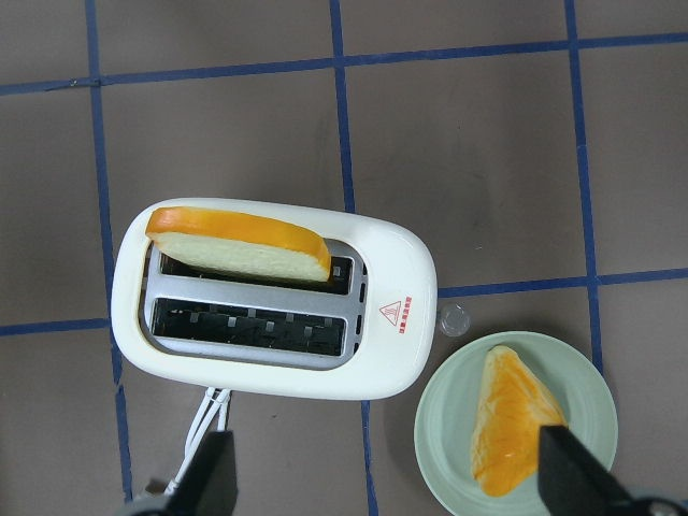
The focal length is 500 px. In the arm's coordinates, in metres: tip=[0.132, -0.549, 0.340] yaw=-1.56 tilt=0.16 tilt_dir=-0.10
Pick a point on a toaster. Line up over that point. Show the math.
Toaster: pixel (349, 335)
Going straight down, the gripper lands at: (360, 356)
Offset right in the picture: about -0.007 m
Offset up in the picture: about 0.014 m
Picture right, in the arm's axes = (cos(yaw), sin(yaw)) = (cos(-1.56), sin(-1.56)) = (0.011, -1.000)
Picture up, in the arm's axes = (-sin(yaw), cos(yaw)) = (1.000, 0.011)
Move = offset right * picture right + offset up * picture up = -0.007 * (0.011, -1.000) + 0.014 * (1.000, 0.011) = (0.014, 0.007) m
New position = tip + move = (0.132, -0.549) + (0.014, 0.007) = (0.146, -0.542) m
Distance to move = sqrt(0.014^2 + 0.007^2) = 0.016 m
Lined up before the move (within 0.02 m)? 0.016 < 0.02, so yes
